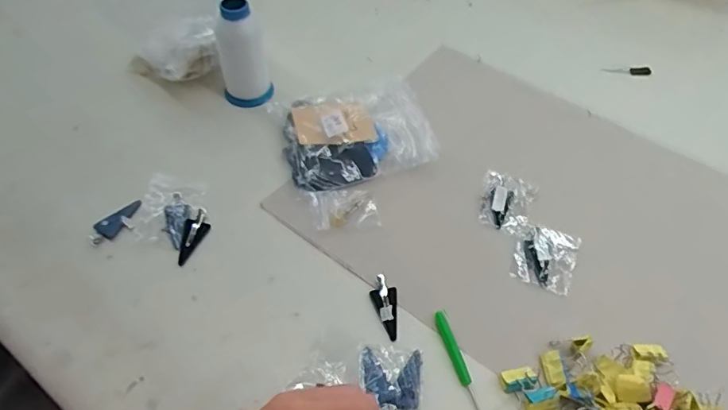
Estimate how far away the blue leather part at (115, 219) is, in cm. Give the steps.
Opposite edges: (95, 230), (141, 203)
Actual size ≈ 5.5 cm
Apparent size = √((141 − 95)² + (230 − 203)²) = 53 px
Focal length ≈ 500 px
Distance = focal length × actual size / apparent size = 500 × 5.5 / 53 = 51.9 cm
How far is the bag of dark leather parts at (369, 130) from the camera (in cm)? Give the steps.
Opposite edges: (283, 154), (424, 114)
Actual size ≈ 16.9 cm
Apparent size = √((424 − 283)² + (154 − 114)²) = 147 px
Distance = focal length × actual size / apparent size = 500 × 16.9 / 147 = 57.5 cm
